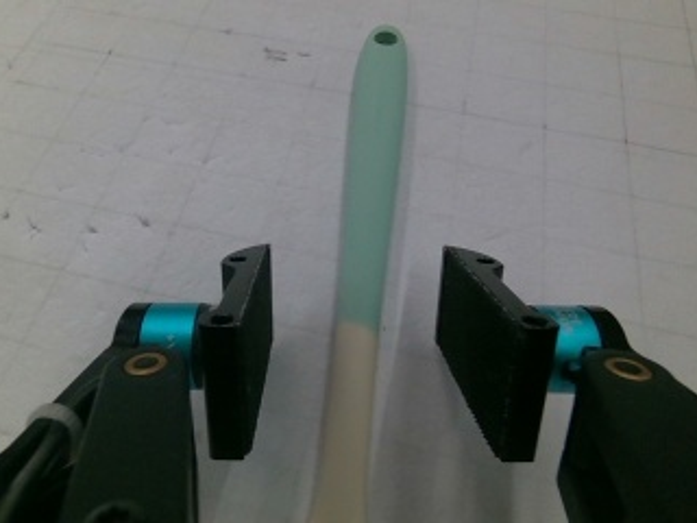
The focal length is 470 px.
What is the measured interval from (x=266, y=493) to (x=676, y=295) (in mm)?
110

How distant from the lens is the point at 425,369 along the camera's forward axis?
0.110 metres

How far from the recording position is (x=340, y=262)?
0.396ft

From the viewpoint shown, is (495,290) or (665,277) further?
(665,277)

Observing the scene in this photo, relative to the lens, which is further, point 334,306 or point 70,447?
point 334,306

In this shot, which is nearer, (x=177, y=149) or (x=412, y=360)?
(x=412, y=360)

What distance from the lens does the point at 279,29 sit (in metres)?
0.163

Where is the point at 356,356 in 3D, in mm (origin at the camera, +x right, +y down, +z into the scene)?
(2, 22, 109)

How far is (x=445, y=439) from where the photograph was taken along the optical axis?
0.338ft

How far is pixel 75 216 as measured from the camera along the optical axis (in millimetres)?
122

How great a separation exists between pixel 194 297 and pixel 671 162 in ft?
0.463

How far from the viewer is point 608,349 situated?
7.3 cm

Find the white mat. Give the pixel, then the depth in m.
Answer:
[46,142], 0.134 m

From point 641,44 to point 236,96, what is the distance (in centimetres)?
14.0

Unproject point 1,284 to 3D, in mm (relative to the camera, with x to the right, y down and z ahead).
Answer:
(-87, 6, 112)

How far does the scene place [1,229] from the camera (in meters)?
0.119

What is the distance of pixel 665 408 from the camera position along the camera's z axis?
0.203ft

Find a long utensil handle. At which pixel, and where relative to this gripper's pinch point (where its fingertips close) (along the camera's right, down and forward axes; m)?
[371, 197], offset (0.005, -0.025, 0.016)

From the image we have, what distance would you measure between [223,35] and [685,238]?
15.3 cm
